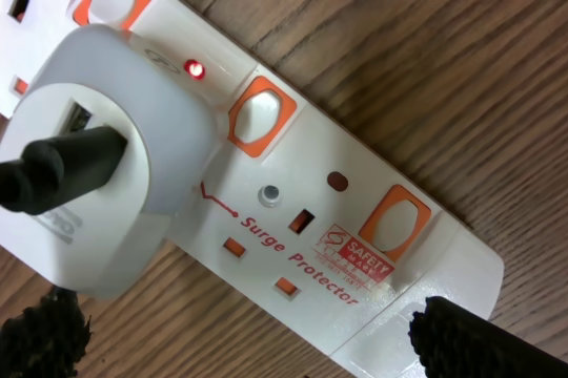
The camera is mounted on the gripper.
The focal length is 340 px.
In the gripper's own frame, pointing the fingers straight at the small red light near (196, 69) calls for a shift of 18 mm left and 61 mm up.
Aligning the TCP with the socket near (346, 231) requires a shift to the right.
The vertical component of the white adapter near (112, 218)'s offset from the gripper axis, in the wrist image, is 32 mm up.
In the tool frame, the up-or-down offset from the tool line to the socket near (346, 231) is 15 mm up.
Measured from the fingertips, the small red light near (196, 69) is 72 mm away.
